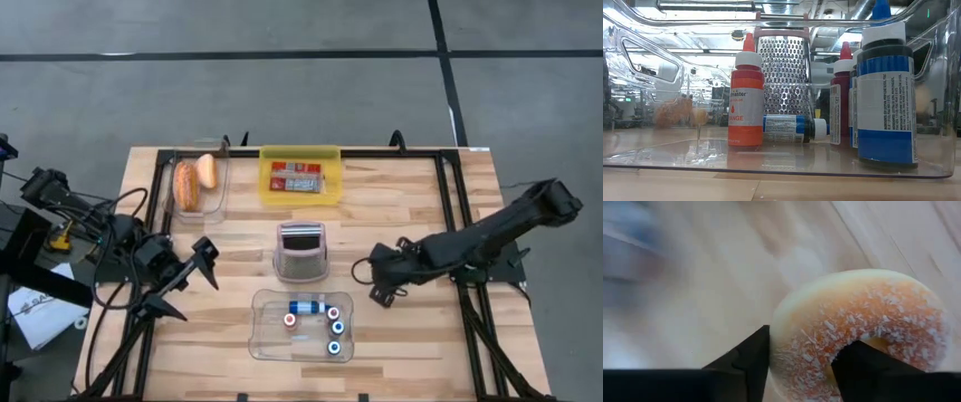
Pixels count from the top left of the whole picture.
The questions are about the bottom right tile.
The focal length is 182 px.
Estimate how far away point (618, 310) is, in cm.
17.9
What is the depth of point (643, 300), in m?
0.178
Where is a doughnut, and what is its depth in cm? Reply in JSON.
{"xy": [860, 326], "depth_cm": 7.7}
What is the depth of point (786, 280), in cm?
17.4
